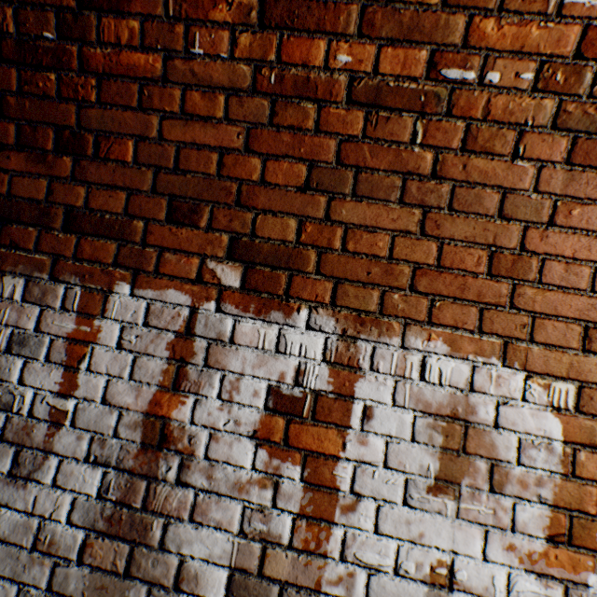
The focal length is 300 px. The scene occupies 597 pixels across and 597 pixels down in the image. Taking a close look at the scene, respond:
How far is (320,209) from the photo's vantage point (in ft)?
3.31

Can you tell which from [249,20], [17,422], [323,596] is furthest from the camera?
[17,422]

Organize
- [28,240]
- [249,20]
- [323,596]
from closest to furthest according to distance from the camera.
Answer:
[323,596]
[249,20]
[28,240]

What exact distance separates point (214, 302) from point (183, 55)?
0.83 meters

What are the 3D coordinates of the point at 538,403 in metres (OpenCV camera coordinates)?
(0.74, 0.32, 0.92)

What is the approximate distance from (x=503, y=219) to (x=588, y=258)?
28cm

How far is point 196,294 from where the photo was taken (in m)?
1.03

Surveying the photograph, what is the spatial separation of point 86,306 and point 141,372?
0.32m

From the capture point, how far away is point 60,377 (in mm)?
1023

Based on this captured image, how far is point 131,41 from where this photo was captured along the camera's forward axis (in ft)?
3.30

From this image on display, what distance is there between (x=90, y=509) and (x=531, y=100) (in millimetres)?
1857

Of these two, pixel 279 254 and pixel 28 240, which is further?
pixel 28 240

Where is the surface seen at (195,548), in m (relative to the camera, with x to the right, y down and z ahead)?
(-0.31, 0.76, 0.91)

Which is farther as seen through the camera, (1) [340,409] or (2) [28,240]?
(2) [28,240]

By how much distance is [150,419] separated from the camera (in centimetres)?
98

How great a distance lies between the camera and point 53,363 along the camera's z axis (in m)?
1.03

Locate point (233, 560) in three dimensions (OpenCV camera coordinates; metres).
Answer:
(-0.19, 0.79, 0.90)

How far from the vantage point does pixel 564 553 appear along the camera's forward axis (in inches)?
33.5

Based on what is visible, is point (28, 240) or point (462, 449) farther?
point (28, 240)

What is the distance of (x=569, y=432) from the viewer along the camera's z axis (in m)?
0.90

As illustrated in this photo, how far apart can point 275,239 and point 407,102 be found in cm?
60

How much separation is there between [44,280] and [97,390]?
45 cm

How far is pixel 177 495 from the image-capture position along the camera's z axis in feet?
3.08
